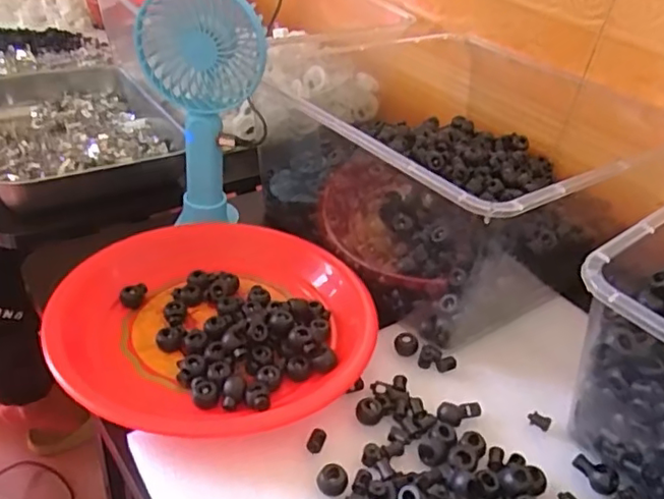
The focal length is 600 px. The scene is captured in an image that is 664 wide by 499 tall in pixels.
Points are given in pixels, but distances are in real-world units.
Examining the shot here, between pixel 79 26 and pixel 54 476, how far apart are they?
815 mm

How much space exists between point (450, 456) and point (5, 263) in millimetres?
712

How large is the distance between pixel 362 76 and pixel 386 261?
327mm

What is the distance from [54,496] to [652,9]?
46.79 inches

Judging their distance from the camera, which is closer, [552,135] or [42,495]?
[552,135]

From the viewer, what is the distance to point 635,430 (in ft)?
1.162

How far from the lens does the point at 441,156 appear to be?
0.516 m

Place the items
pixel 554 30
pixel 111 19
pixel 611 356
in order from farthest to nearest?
pixel 111 19 → pixel 554 30 → pixel 611 356

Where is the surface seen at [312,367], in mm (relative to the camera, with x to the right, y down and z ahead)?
(-13, 81, 416)

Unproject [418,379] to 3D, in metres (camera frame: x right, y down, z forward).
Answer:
(0.061, 0.092, 0.433)

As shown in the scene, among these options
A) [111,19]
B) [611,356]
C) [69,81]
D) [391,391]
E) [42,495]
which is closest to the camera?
[611,356]

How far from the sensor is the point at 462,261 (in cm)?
47.5

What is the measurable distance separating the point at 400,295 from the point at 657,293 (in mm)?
177

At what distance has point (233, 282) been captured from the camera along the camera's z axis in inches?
19.25

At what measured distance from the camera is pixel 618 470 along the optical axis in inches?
14.87

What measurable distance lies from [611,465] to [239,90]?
37.6 centimetres

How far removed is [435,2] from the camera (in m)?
0.693

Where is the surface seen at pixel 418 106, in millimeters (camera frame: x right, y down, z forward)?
(107, -177, 752)

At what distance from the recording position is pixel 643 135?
56.3cm

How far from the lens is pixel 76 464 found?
1.145m

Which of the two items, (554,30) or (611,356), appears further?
(554,30)

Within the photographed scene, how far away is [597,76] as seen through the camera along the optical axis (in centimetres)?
57.7

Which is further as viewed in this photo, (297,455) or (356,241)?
(356,241)
